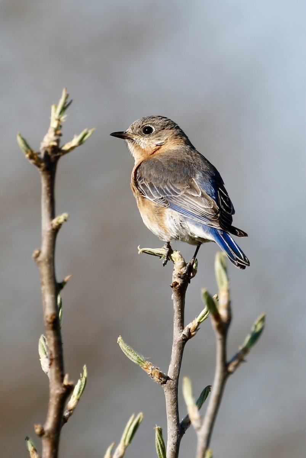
- How about the bird at (178, 188), does it exceed 100 mm across? Answer yes or no.
- No.
- Work out how far the bird at (178, 188) is from the camera's viewpoint. Roughly is fine.
- About 627 mm.
